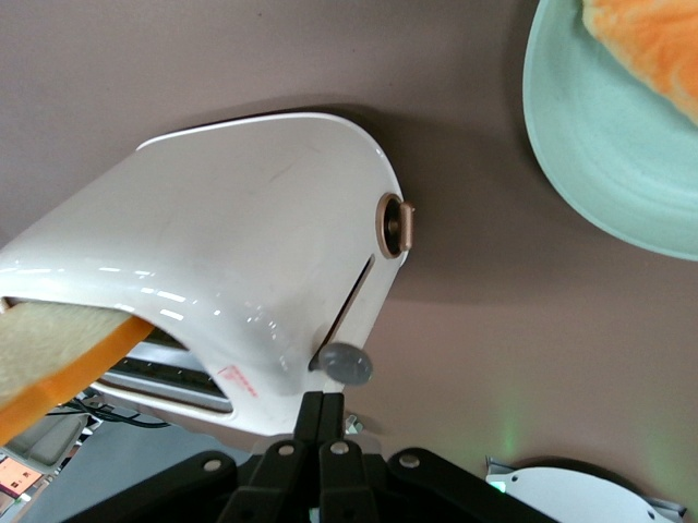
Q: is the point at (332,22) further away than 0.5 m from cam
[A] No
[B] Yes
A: A
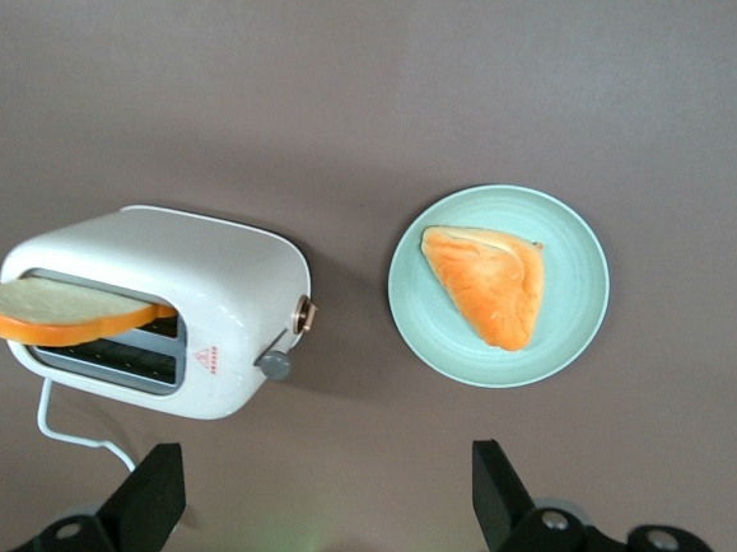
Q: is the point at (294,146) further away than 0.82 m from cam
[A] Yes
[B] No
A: B
